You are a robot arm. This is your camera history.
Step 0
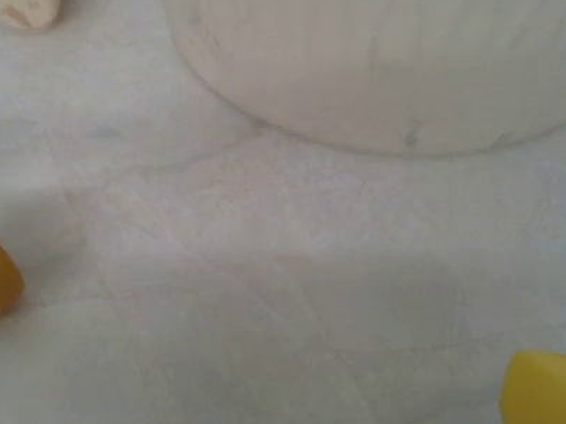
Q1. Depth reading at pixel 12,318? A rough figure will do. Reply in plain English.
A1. The camera is 0.18m from pixel 12,318.

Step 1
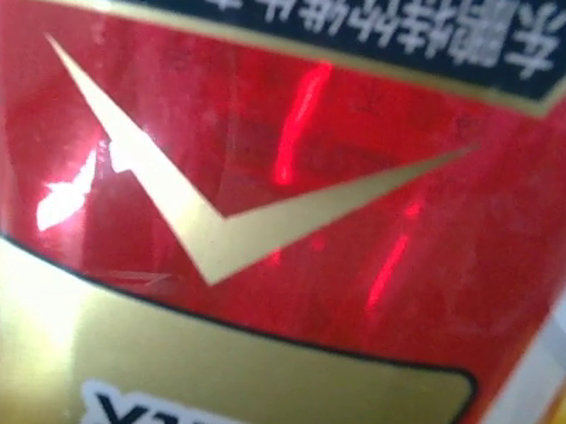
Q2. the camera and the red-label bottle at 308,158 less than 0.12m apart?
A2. yes

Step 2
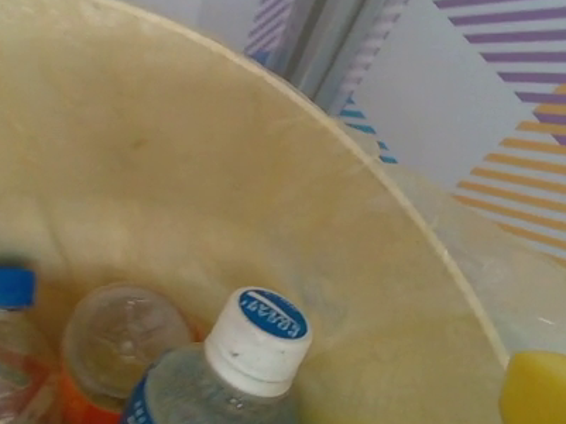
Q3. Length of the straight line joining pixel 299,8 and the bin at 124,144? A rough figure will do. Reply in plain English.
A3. Estimated: 0.17m.

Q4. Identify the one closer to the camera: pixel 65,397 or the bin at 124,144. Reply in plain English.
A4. Closer: the bin at 124,144

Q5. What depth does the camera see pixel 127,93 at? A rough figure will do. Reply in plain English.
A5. Somewhere near 0.17m.

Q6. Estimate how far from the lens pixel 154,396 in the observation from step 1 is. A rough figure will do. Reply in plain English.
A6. Maybe 0.06m.

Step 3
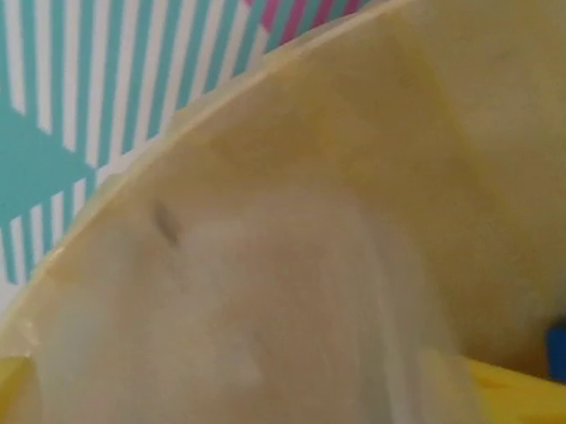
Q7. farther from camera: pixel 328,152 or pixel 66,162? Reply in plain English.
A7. The more distant is pixel 66,162.

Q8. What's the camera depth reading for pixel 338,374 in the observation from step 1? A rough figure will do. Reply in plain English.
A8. Pixel 338,374 in the observation from step 1 sits about 0.06m away.

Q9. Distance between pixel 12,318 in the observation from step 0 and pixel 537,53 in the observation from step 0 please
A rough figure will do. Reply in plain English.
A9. Around 0.18m.

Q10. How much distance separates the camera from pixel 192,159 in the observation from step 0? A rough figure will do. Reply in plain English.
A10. Approximately 0.22m.

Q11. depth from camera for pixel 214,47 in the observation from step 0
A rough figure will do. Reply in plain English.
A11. About 0.20m from the camera.

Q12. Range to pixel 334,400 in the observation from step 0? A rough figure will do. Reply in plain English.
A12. Pixel 334,400 in the observation from step 0 sits about 0.17m away.

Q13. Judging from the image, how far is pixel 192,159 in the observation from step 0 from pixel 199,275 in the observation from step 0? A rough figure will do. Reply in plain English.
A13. Around 0.05m.

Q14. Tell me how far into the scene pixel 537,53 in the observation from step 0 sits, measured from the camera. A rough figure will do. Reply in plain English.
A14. Roughly 0.17m from the viewpoint.

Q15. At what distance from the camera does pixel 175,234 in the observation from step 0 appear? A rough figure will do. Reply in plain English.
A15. About 0.20m.

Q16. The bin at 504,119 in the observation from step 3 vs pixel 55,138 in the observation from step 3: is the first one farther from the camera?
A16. no

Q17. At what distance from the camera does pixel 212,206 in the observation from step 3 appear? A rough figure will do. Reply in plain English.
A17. Around 0.14m.

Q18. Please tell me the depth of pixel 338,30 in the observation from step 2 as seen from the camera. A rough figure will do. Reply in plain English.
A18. 0.31m.

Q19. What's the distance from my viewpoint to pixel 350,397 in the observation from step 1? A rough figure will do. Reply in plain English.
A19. The depth is 0.06m.

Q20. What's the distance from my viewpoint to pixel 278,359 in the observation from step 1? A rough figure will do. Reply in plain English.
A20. 0.06m.

